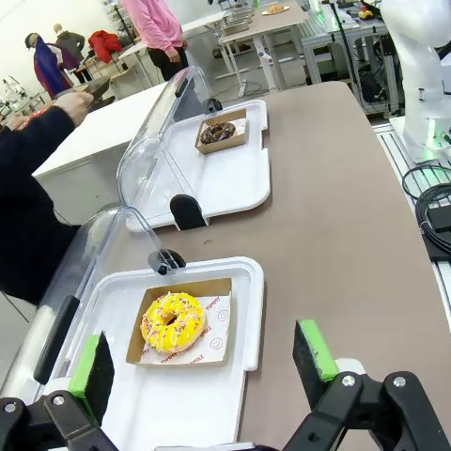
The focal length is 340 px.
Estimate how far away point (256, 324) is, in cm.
41.7
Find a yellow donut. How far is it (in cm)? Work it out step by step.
Pixel: (173, 319)
Edges: (154, 348), (192, 297)
Size in pixels = √((192 - 154)² + (348 - 297)²) = 64 px
Real size ≈ 9.0 cm
Depth = focal length · real size / size in pixels = 340 · 9.0 / 64 = 47.8 cm
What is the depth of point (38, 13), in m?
3.24
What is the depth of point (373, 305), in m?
0.39
